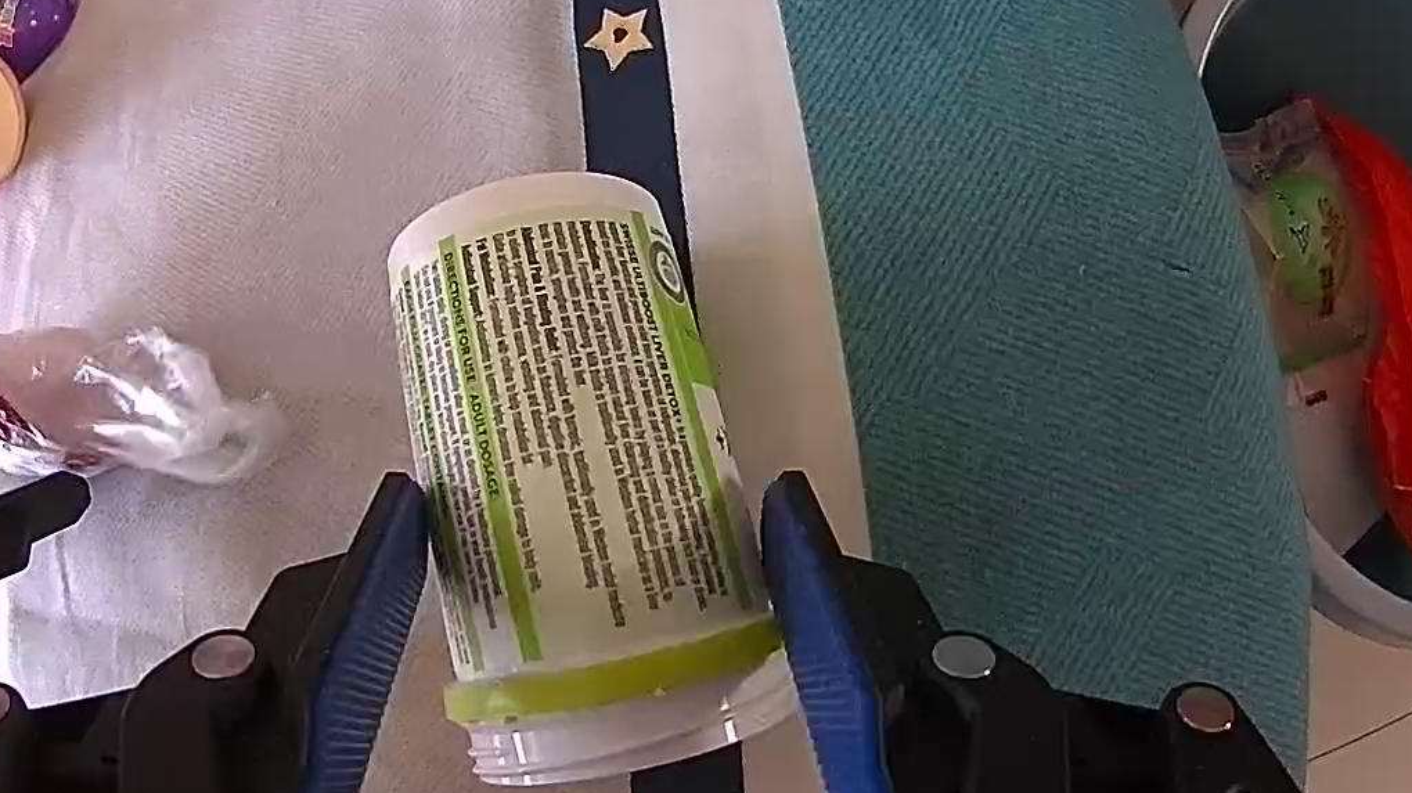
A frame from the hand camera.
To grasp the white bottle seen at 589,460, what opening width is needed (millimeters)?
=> ~44 millimeters.
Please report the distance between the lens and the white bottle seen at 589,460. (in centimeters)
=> ~11 centimeters.
